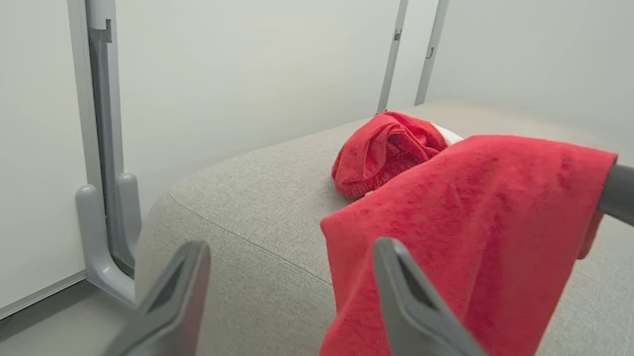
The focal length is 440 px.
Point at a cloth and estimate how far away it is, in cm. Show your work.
Pixel: (397, 141)
Edge pixels: (332, 177), (428, 122)
Size in the image = √((428 − 332)² + (177 − 122)²) = 111 px
Physical size ≈ 12.0 cm
Depth = focal length × physical size ÷ size in the image = 440 × 12.0 ÷ 111 = 47.6 cm
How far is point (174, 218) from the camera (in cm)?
51.8
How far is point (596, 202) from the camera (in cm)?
16.5
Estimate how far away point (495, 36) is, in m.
1.23
